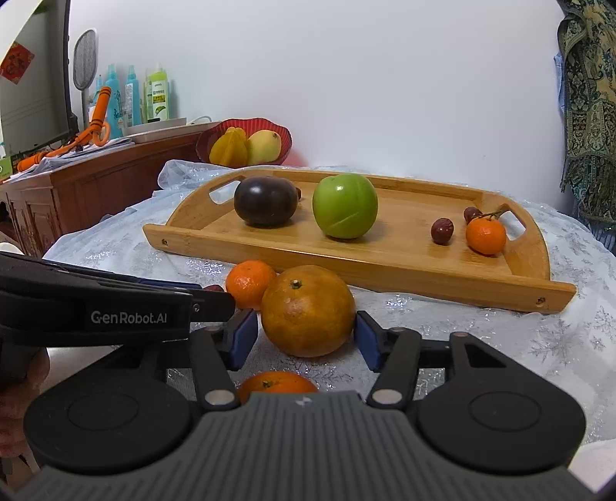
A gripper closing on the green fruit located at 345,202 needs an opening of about 0.056 metres.
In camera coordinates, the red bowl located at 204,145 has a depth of 0.610 metres.
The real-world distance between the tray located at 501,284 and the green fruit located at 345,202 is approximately 0.137 metres.
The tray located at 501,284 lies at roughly 0.159 metres from the camera.
